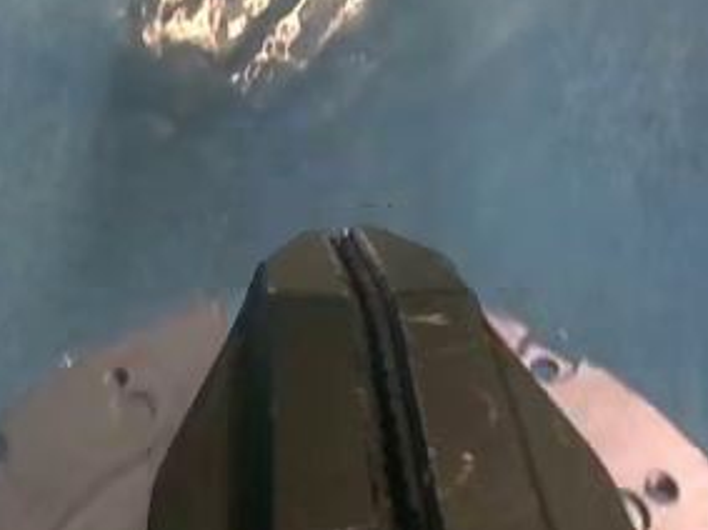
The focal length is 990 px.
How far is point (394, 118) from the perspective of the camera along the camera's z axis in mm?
219

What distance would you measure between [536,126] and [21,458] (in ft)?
0.517

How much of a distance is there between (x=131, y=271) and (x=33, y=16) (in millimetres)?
67

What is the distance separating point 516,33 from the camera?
0.246 meters

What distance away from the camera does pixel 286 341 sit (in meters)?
0.075

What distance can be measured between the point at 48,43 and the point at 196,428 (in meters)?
0.150

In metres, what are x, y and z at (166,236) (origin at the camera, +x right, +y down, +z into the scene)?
(-0.036, -0.005, 0.186)

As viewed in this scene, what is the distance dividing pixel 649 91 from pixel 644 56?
0.012 metres

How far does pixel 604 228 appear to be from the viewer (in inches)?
8.56

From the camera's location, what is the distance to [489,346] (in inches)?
3.04

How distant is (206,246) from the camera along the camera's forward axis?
187mm

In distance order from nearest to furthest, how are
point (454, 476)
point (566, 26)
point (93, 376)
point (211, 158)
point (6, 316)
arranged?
point (454, 476) < point (93, 376) < point (6, 316) < point (211, 158) < point (566, 26)

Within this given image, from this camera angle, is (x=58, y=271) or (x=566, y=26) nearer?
(x=58, y=271)

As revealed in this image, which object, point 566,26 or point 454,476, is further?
point 566,26

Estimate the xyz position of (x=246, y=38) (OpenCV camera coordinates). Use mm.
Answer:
(-24, -52, 220)

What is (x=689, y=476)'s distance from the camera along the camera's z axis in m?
0.107

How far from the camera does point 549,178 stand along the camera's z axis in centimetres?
22.1

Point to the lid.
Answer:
[38, 508]
